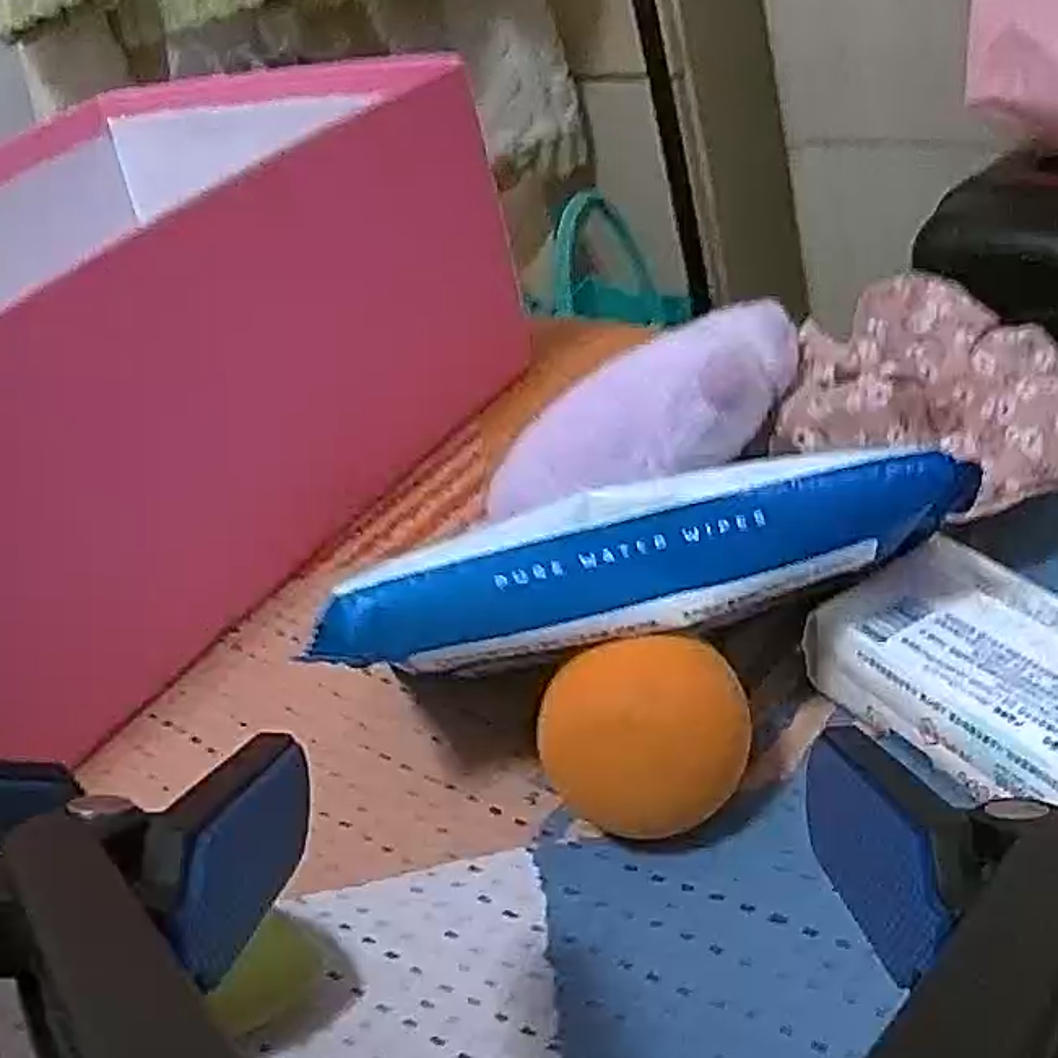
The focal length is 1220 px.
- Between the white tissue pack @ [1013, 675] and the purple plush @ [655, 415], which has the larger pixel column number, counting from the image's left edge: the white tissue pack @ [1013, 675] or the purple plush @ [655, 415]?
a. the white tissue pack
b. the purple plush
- a. the white tissue pack
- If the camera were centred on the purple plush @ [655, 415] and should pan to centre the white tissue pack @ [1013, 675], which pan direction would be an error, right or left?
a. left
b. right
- a. left
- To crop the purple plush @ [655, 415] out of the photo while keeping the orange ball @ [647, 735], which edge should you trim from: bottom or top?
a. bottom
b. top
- b. top
